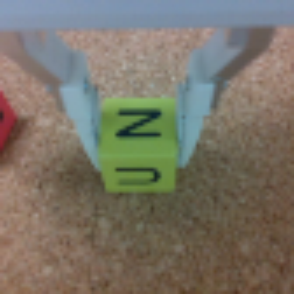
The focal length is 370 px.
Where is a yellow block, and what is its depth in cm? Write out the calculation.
Pixel: (138, 148)
Endpoints: (138, 99), (138, 190)
Size in the image = 190 - 99 = 91 px
Real size ~ 4.5 cm
Distance from the camera = focal length * real size / size in the image = 370 * 4.5 / 91 = 18.3 cm
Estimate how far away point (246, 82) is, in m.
0.22
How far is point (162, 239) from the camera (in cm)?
17.3
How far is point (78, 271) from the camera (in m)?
0.17
